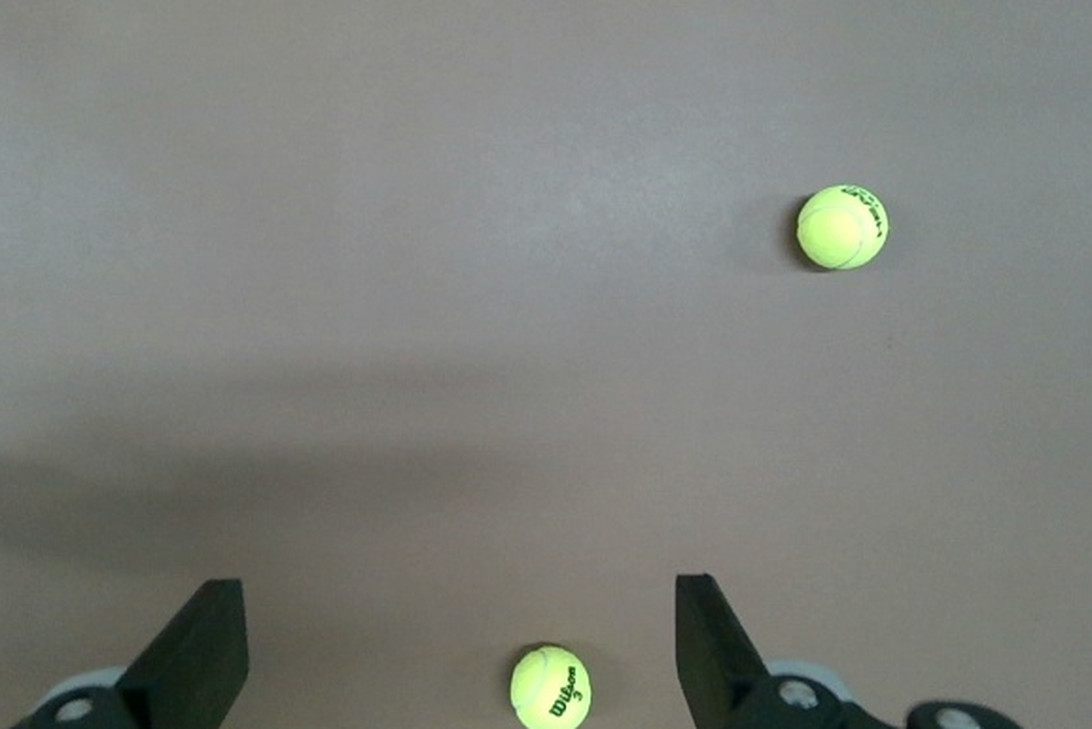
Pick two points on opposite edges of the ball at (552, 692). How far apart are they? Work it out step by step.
Physical size ~ 6.6 cm
Edges: (511, 692), (591, 692)
Apparent size = 591 - 511 = 80 px
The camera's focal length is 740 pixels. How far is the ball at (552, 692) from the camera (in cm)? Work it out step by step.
Depth = focal length * physical size / apparent size = 740 * 6.6 / 80 = 61.0 cm
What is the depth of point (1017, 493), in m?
0.639
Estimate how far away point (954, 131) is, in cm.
61.3
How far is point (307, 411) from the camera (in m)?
0.634
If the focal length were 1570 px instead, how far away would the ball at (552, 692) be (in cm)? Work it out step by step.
Depth = focal length * physical size / apparent size = 1570 * 6.6 / 80 = 129.5 cm
